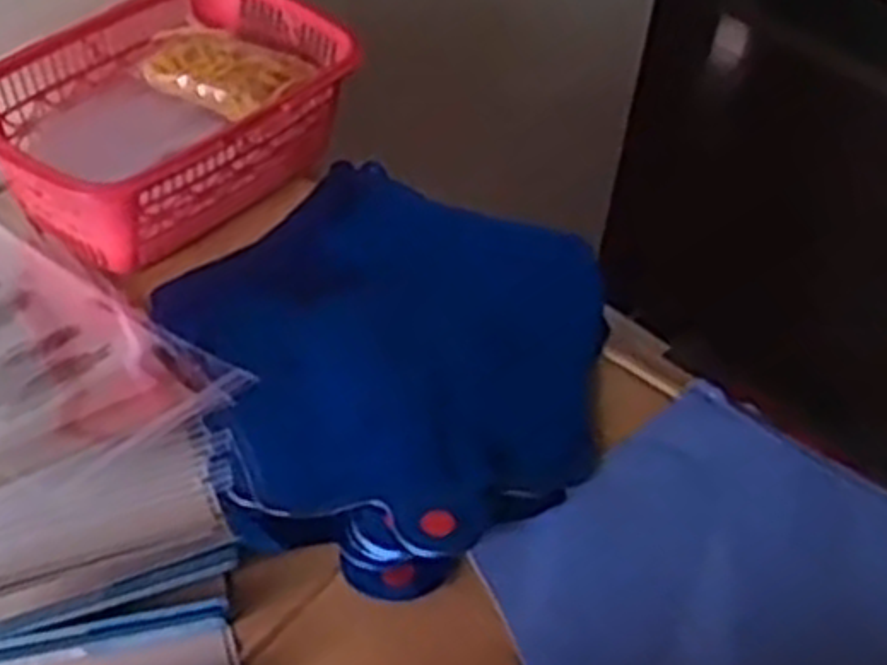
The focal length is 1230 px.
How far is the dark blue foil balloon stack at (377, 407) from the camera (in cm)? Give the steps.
Edges: (151, 317), (605, 317)
Real size ≈ 23.9 cm
Apparent size = 605 − 151 = 454 px
Distance from the camera = focal length × real size / apparent size = 1230 × 23.9 / 454 = 64.8 cm
